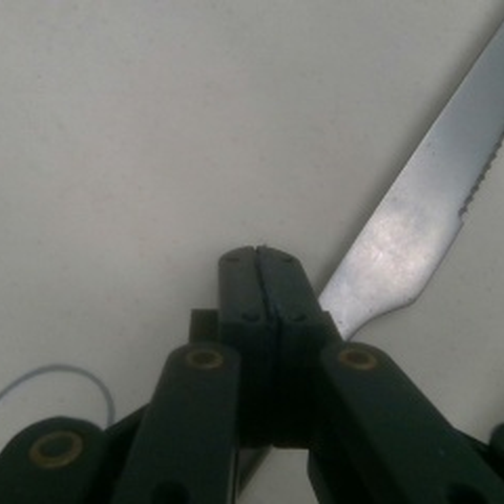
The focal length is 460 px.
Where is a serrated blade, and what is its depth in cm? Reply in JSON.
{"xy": [402, 246], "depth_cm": 11.5}
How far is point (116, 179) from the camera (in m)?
0.113
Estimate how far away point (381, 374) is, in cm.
6.6
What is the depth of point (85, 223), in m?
0.112
